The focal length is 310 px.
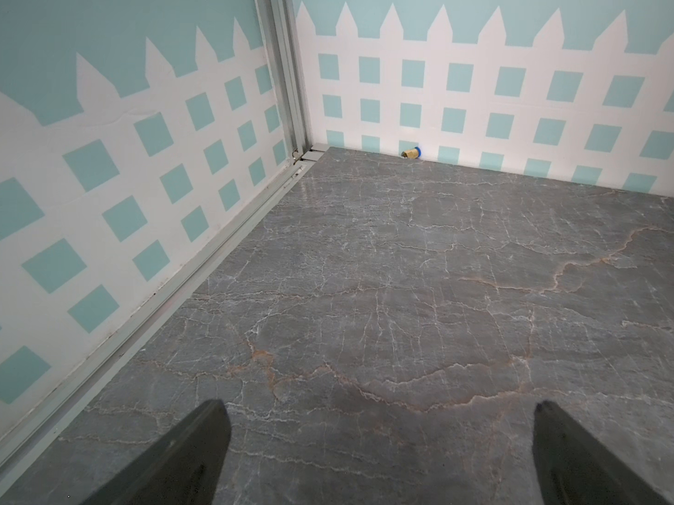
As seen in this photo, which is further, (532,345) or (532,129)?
(532,129)

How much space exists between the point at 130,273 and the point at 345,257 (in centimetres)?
20.4

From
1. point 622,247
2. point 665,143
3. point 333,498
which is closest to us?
point 333,498

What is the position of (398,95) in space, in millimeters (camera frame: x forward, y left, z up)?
(409, -87, 201)

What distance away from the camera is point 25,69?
229mm

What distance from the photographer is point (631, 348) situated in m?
0.194

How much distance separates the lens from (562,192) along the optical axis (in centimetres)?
32.6

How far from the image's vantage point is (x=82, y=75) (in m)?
0.257

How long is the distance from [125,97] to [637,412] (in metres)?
0.435

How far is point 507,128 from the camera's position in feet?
1.227

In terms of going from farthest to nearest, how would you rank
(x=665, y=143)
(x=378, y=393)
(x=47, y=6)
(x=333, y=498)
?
1. (x=665, y=143)
2. (x=47, y=6)
3. (x=378, y=393)
4. (x=333, y=498)

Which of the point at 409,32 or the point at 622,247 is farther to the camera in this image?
the point at 409,32

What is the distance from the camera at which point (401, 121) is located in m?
0.429

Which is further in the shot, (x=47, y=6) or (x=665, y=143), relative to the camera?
(x=665, y=143)

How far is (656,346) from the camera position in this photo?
0.192 metres

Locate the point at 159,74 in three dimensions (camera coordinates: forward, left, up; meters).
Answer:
(0.306, 0.161, 0.154)

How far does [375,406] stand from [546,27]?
0.391 m

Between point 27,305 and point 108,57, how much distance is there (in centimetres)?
18.5

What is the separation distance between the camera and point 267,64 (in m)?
0.431

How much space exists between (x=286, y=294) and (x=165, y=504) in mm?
185

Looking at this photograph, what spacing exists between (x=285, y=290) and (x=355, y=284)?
0.059 m

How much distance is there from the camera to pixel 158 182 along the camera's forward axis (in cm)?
32.9

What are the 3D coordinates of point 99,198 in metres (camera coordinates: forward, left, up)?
(0.285, 0.193, 0.043)
